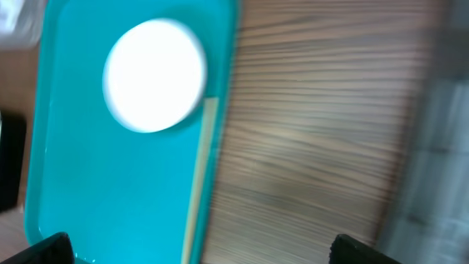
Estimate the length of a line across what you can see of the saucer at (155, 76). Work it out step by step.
Real span ≈ 12.6 cm
Edges: (131, 29), (177, 122)
Span in the image = √((177 - 131)² + (122 - 29)²) = 104 px
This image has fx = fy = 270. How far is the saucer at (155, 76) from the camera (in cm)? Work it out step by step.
Distance from the camera = focal length · real span / span in the image = 270 · 12.6 / 104 = 32.7 cm
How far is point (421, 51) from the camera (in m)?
0.240
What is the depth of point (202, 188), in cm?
32.1
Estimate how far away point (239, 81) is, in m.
0.305
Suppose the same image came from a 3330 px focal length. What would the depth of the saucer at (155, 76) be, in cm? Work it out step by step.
Distance from the camera = focal length · real span / span in the image = 3330 · 12.6 / 104 = 403.4 cm
